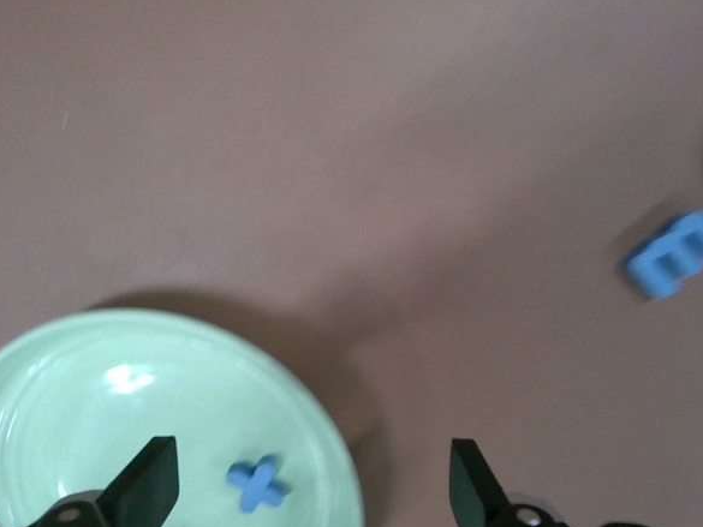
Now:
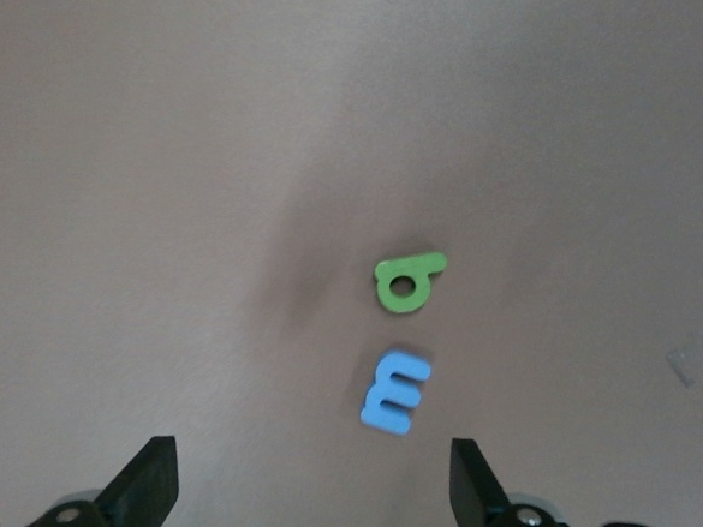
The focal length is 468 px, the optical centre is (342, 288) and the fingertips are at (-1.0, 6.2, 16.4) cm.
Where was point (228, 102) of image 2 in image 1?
out of view
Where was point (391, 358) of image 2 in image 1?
[694, 219]
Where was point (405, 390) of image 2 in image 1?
[693, 257]
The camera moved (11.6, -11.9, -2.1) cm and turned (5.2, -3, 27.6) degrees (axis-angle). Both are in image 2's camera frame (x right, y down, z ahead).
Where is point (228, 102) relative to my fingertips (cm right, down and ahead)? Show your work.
Same point in image 1: out of view, so can't triangulate
Depth by eye ≈ 20.9 cm
Right of the camera = (x − centre x) × depth ÷ focal length = (228 − 342) × 20.9 ÷ 468 = -5.1 cm
Down from the camera = (y − centre y) × depth ÷ focal length = (102 − 288) × 20.9 ÷ 468 = -8.3 cm
From the fingertips = (right, down, depth) − fingertips = (-5.1, -8.3, 20.9) − (-1.0, 6.2, 16.4) = (-4.1, -14.5, 4.5) cm
Between the fingers? no
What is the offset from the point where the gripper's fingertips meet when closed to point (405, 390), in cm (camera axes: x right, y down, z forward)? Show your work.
Same point in image 1: (693, 257)
Lens distortion: small
With the camera's turn undone = (693, 257) rotated by (-5.2, 3, -27.6) degrees = (679, 129)
Parallax in x = 679 − 405 = 274 px
Pixels from centre = 679 − 342 = 337 px
Depth = (focal length × move right − pixels from centre × move ahead) ÷ parallax = (468 × 11.6 − 337 × (-2.1)) ÷ 274 = (5428.8 − (-707.7)) ÷ 274 = 6136.5 ÷ 274 = 22.4 cm
Right of the camera = (x − centre x) × depth ÷ focal length = (405 − 342) × 22.4 ÷ 468 = 3.0 cm
Down from the camera = (y − centre y) × depth ÷ focal length = (390 − 288) × 22.4 ÷ 468 = 4.9 cm
From the fingertips = (right, down, depth) − fingertips = (3.0, 4.9, 22.4) − (-1.0, 6.2, 16.4) = (4.0, -1.3, 6.0) cm
Between the fingers? no
